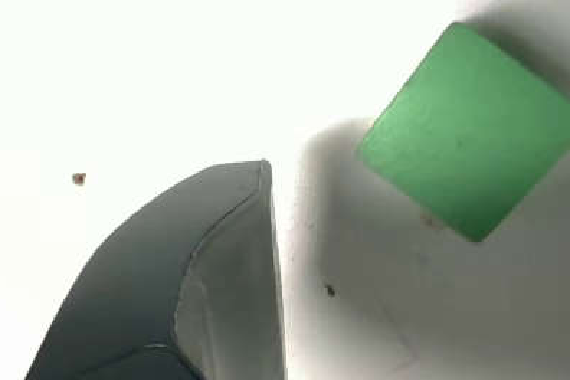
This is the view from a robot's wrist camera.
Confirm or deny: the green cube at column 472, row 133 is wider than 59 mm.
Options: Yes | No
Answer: No
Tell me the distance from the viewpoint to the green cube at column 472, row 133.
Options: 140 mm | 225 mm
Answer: 140 mm
